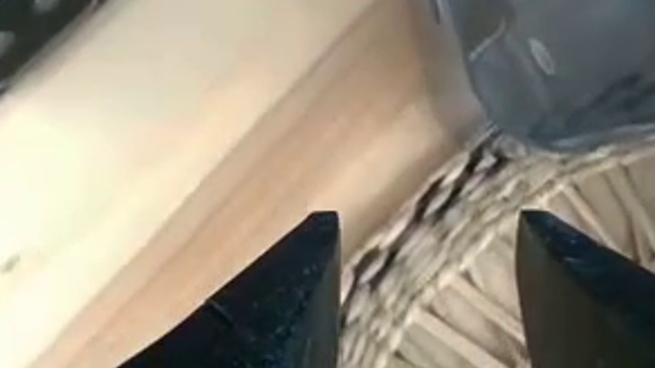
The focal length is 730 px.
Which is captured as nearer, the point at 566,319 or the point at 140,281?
the point at 566,319

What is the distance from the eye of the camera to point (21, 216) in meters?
0.241

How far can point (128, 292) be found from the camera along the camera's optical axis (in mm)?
240

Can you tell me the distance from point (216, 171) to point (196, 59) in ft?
0.125

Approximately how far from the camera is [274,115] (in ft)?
0.799

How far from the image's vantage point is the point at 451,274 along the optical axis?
0.786 ft

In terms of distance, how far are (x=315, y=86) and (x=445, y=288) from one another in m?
0.080

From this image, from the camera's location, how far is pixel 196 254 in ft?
0.791

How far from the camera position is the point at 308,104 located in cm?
24.4

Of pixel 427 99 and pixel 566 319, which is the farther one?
pixel 427 99

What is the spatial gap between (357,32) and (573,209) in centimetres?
9.4

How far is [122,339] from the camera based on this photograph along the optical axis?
0.786 feet

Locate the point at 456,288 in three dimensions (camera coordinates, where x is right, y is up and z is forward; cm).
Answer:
(4.3, -3.4, 24.0)

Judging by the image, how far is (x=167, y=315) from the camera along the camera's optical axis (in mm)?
240

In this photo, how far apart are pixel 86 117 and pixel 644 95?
18.8cm

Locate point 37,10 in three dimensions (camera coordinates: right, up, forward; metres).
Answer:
(-0.083, 0.050, 0.211)

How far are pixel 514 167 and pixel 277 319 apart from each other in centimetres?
18.3

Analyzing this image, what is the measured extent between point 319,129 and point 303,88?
15mm

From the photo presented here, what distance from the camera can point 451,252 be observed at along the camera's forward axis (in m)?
0.240

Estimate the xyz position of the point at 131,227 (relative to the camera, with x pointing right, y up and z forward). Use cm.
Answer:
(-6.3, -1.4, 24.1)

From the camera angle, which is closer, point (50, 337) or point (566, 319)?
point (566, 319)
